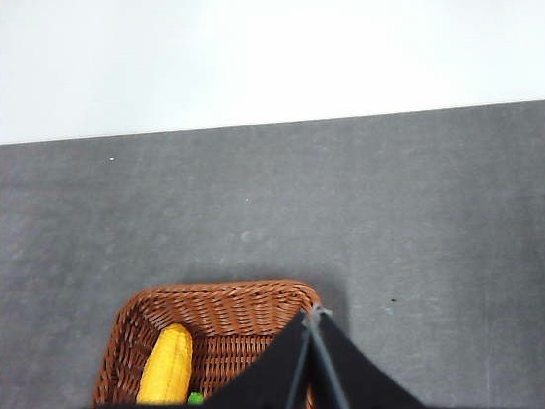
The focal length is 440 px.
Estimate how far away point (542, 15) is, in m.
0.49
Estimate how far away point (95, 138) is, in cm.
65.8
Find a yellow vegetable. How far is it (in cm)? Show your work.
Location: (164, 382)
Endpoints: (146, 361), (190, 369)
Size in the image = √((190 − 146)² + (369 − 361)²) = 45 px
Actual size ≈ 4.2 cm
Distance = focal length × actual size ÷ size in the image = 440 × 4.2 ÷ 45 = 41.1 cm
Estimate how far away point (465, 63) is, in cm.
54.0
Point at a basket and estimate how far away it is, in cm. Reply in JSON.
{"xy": [232, 320], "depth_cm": 44.3}
